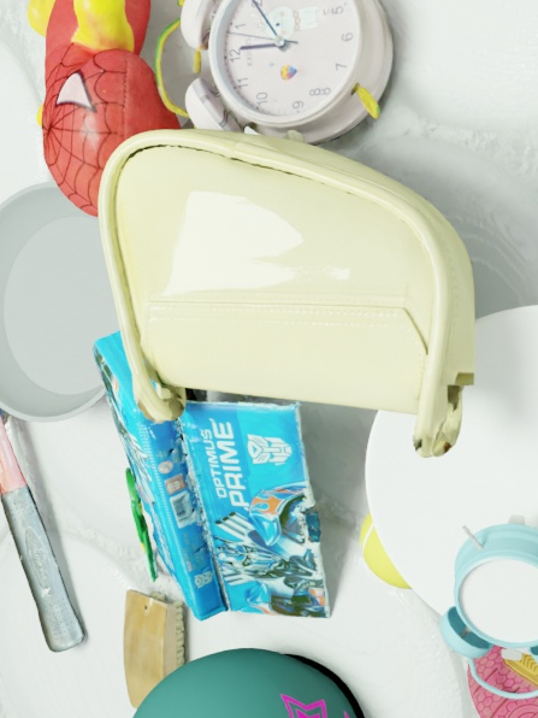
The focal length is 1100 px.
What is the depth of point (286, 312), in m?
0.625
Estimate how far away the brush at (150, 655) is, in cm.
97.2
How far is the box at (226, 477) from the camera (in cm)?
80.9
